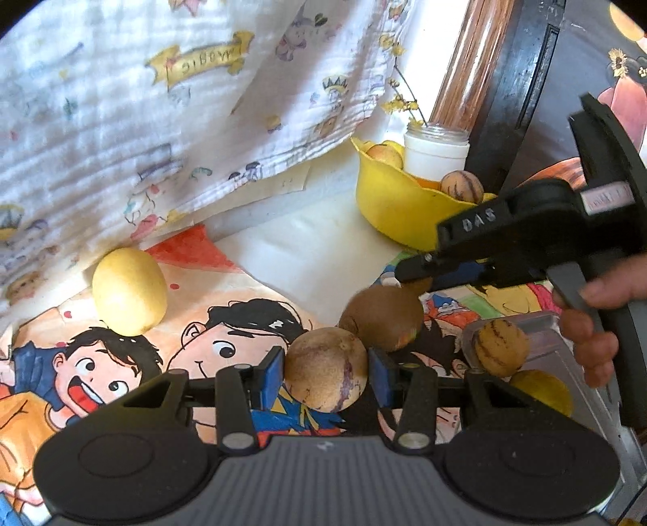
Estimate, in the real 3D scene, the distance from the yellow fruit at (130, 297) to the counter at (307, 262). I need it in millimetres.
181 millimeters
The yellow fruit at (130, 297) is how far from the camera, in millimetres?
156 millimeters
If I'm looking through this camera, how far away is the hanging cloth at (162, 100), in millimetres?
120 millimeters
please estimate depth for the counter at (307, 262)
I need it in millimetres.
302 millimeters
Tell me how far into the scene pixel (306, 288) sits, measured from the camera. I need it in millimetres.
272 millimeters
